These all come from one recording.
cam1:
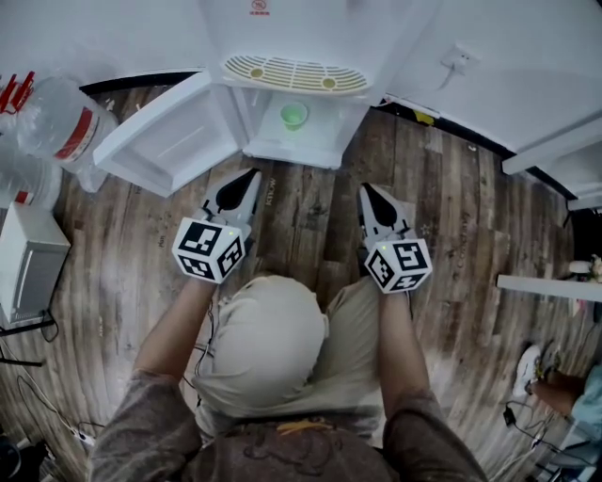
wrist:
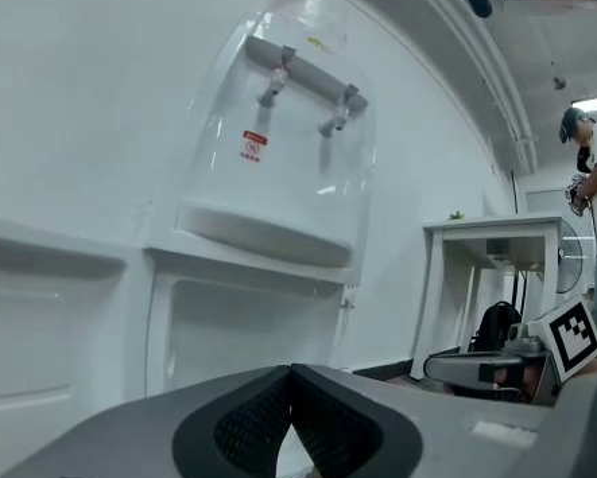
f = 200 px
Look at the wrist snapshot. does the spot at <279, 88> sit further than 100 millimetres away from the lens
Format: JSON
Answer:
{"value": true}
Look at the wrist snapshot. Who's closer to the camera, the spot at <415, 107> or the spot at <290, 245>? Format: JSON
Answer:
{"value": "spot at <290, 245>"}
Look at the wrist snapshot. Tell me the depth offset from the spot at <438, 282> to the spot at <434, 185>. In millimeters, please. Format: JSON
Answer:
{"value_mm": 198}
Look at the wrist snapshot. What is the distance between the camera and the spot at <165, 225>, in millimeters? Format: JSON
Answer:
{"value_mm": 186}
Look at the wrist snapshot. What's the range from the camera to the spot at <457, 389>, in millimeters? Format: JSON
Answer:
{"value_mm": 153}
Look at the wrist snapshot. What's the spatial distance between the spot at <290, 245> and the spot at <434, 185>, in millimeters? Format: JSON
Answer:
{"value_mm": 1173}
